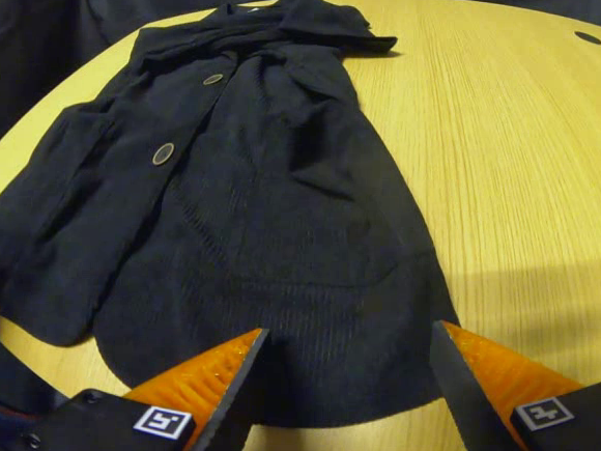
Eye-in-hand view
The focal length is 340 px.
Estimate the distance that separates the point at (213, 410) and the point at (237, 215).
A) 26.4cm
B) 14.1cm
B
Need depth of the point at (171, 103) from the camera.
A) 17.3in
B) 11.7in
B
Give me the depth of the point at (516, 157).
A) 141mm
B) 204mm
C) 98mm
B
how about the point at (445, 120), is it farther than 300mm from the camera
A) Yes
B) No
B
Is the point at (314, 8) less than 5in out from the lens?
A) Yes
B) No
B
